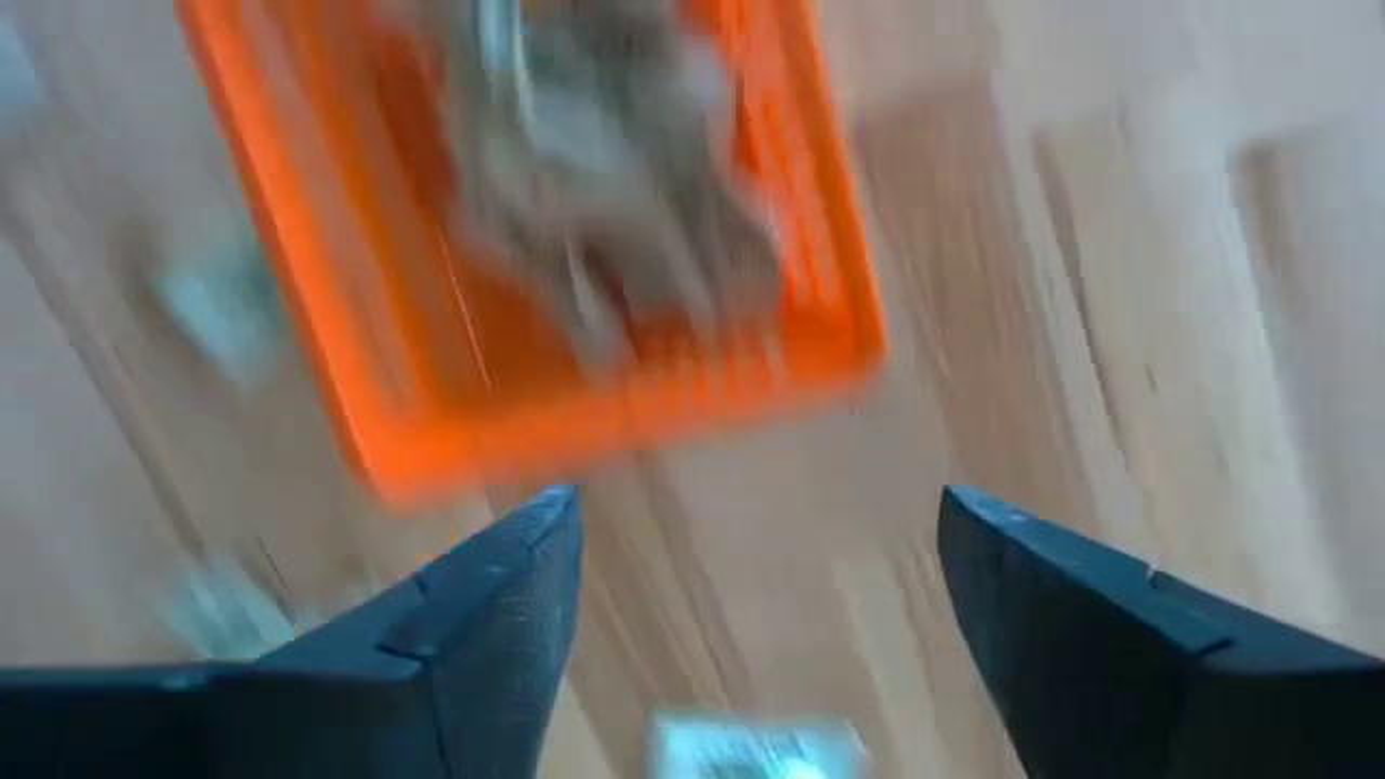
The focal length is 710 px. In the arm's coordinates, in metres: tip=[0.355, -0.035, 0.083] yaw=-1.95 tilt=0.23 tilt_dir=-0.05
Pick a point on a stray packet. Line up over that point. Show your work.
Stray packet: at (708, 747)
Where the gripper would land: (766, 415)
Error right in the image ~ -0.017 m
Error up in the image ~ -0.107 m
Image right, in the arm's axes = (cos(yaw), sin(yaw)) = (cos(-1.95), sin(-1.95)) = (-0.370, -0.929)
Image up, in the arm's axes = (-sin(yaw), cos(yaw)) = (0.929, -0.370)
Move = error right * image right + error up * image up = -0.017 * (-0.370, -0.929) + (-0.107) * (0.929, -0.370) = (-0.093, 0.055) m
Goal = tip + move = (0.355, -0.035) + (-0.093, 0.055) = (0.262, 0.020) m
Length of the move = sqrt((-0.093)**2 + 0.055**2) = 0.108 m
Lined up before moving (within 0.02 m)? 0.108 >= 0.02, so no
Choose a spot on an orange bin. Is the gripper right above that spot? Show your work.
Orange bin: at (468, 403)
Where the gripper would land: (766, 415)
Error right in the image ~ -0.079 m
Error up in the image ~ 0.005 m
Image right, in the arm's axes = (cos(yaw), sin(yaw)) = (cos(-1.95), sin(-1.95)) = (-0.370, -0.929)
Image up, in the arm's axes = (-sin(yaw), cos(yaw)) = (0.929, -0.370)
Move = error right * image right + error up * image up = -0.079 * (-0.370, -0.929) + 0.005 * (0.929, -0.370) = (0.034, 0.072) m
Goal = tip + move = (0.355, -0.035) + (0.034, 0.072) = (0.389, 0.037) m
Length of the move = sqrt(0.034**2 + 0.072**2) = 0.080 m
Lined up (within 0.02 m)? 0.080 >= 0.02, so no
